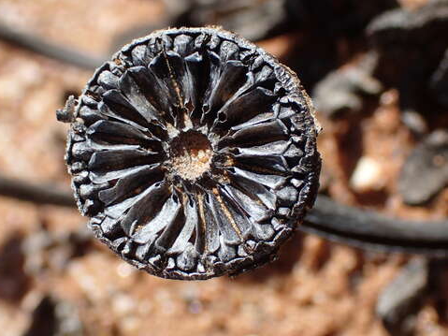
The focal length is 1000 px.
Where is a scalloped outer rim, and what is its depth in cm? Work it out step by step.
Pixel: (305, 197)
Edges: (221, 274), (234, 35)
Size in pixels = sqrt((234 - 221)^2 + (274 - 35)^2) = 239 px
Physical size ≈ 1.4 cm
Distance = focal length * physical size / size in pixels = 1000 * 1.4 / 239 = 5.9 cm
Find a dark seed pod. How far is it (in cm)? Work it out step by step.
Pixel: (193, 153)
Edges: (107, 64), (281, 243)
Size in pixels = sqrt((281 - 107)^2 + (243 - 64)^2) = 250 px
Physical size ≈ 1.5 cm
Distance = focal length * physical size / size in pixels = 1000 * 1.5 / 250 = 6.0 cm
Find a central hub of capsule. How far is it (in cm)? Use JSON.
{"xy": [190, 154], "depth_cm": 6.0}
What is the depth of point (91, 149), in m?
0.060
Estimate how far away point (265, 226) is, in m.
0.059
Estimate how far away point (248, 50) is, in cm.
5.9
